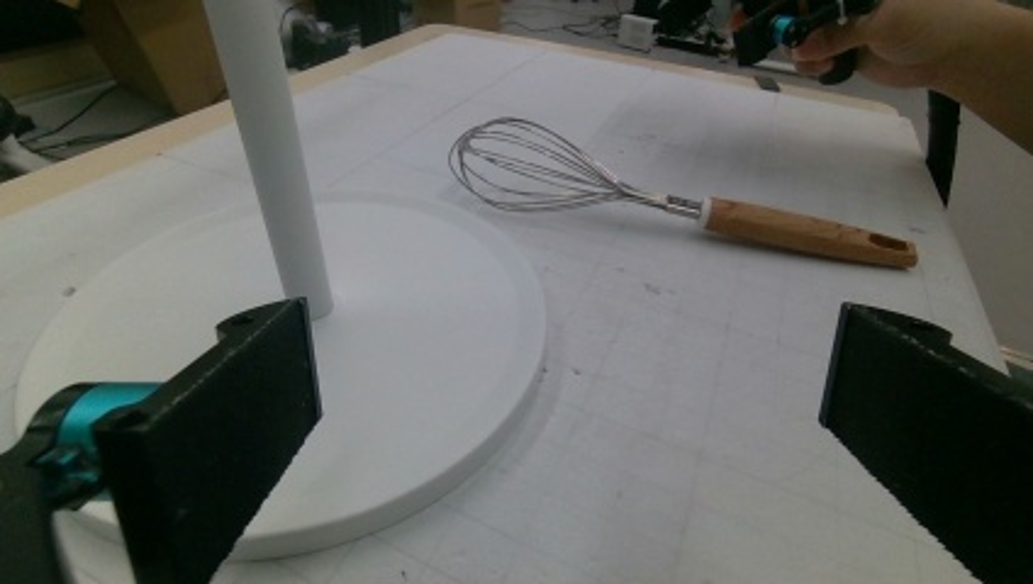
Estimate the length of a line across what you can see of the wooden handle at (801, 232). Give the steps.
True size ≈ 12.1 cm
Opposite edges: (706, 212), (918, 258)
Apparent size = √((918 - 706)² + (258 - 212)²) = 217 px
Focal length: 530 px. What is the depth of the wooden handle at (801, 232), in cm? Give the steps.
Depth = focal length × true size / apparent size = 530 × 12.1 / 217 = 29.6 cm
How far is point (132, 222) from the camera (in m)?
0.29
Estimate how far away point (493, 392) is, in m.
0.20
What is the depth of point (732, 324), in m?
0.26
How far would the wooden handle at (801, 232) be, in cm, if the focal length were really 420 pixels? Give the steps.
Depth = focal length × true size / apparent size = 420 × 12.1 / 217 = 23.4 cm
